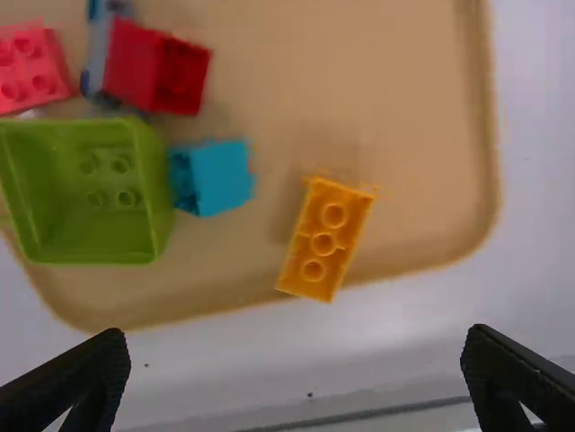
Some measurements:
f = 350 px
[request] How far in front of the end effector tip, along its axis, is the orange block at (326, 237)?
A. 0.048 metres
B. 0.086 metres
[reply] B
[request] Give me the fingertip distance to the turquoise block at (215, 177).
A. 0.099 metres
B. 0.066 metres
[reply] A
[request] Say the move that gets the fingers lined up with the studded pinkish-red block at (32, 70).
A. left 0.124 metres, up 0.063 metres
B. right 0.124 metres, down 0.063 metres
C. left 0.124 metres, down 0.063 metres
D. right 0.124 metres, up 0.063 metres
[reply] A
[request] Is the orange block at (326, 237) left or right of the gripper, and by how much?
[reply] Right 0.015 metres.
[request] From the tips of the fingers, how far is it to the dark red block at (155, 70)?
A. 0.030 metres
B. 0.125 metres
C. 0.061 metres
D. 0.015 metres
[reply] B
[request] From the camera, how far is the studded pinkish-red block at (32, 70)?
A. 0.163 metres
B. 0.258 metres
C. 0.103 metres
D. 0.409 metres
[reply] A
